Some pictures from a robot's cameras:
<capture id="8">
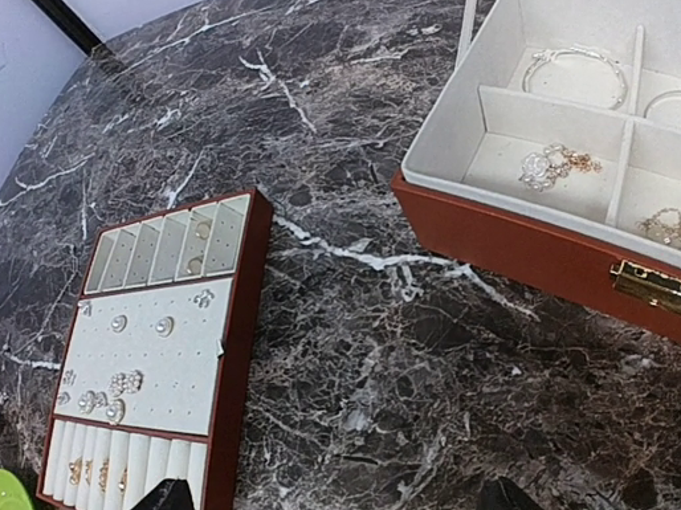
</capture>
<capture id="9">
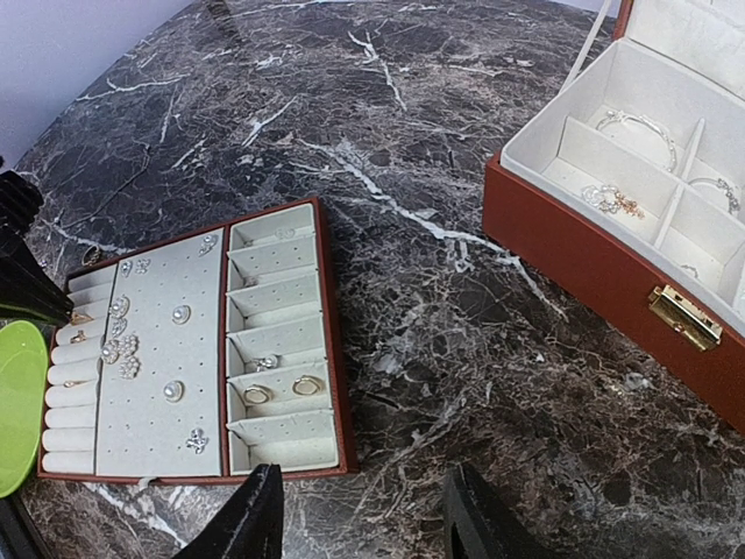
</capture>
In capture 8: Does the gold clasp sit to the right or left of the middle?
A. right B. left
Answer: A.
